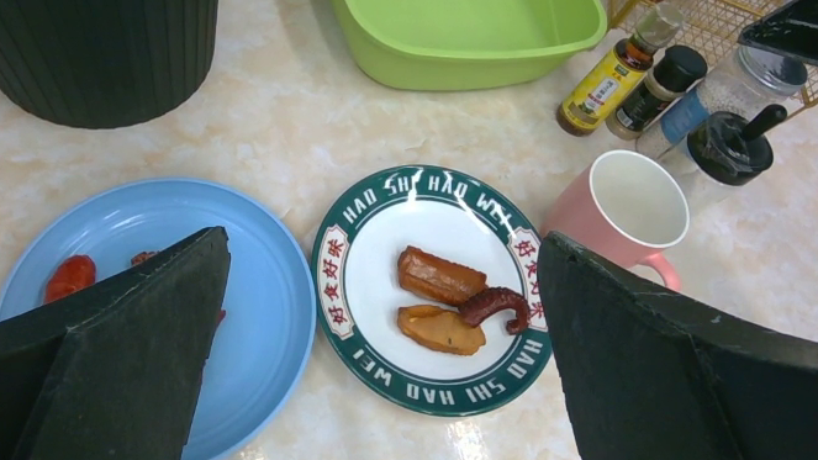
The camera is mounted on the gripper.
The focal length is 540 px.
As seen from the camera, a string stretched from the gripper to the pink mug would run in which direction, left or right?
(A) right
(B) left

A

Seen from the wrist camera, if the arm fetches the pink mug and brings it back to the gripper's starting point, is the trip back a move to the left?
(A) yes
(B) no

A

